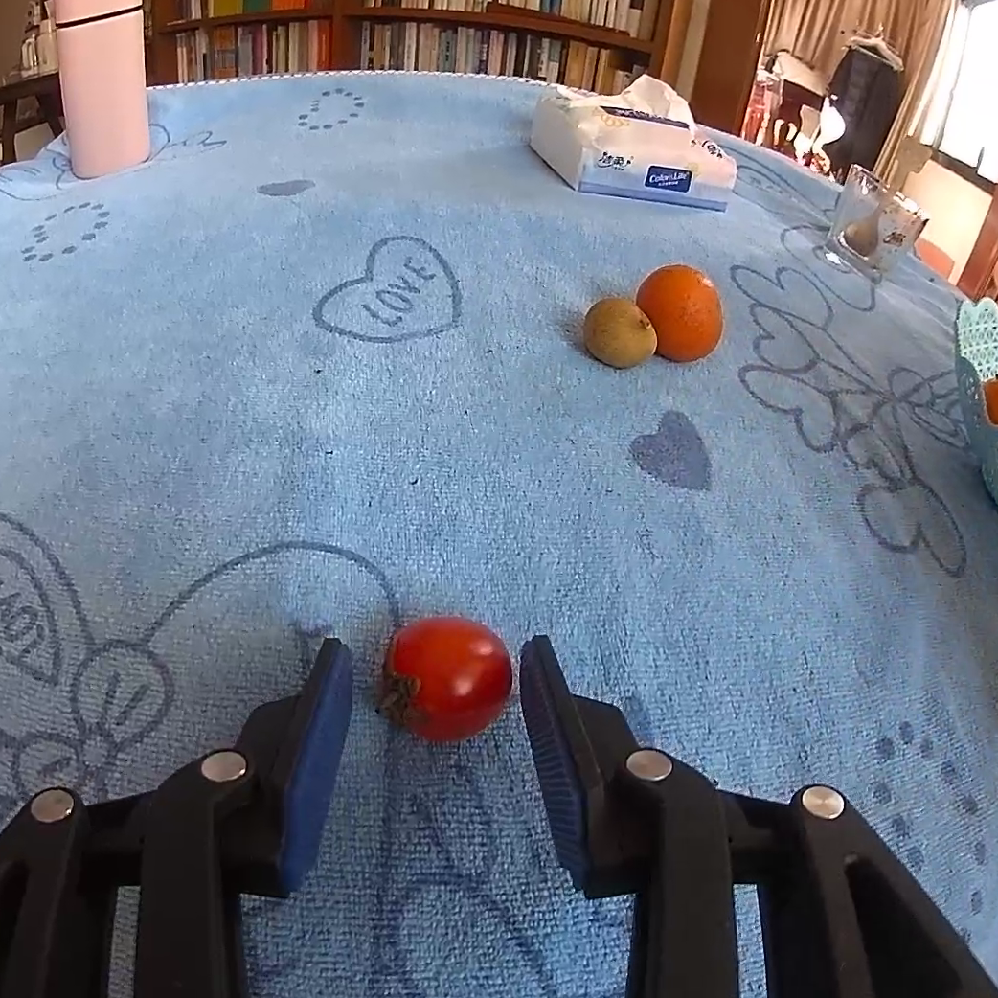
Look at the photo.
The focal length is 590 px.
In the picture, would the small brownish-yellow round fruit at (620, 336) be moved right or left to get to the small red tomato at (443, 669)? left
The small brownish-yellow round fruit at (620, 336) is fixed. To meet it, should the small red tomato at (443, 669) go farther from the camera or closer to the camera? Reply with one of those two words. farther
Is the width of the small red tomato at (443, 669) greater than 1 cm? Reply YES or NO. YES.
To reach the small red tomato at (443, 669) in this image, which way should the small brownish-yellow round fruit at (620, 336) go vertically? down
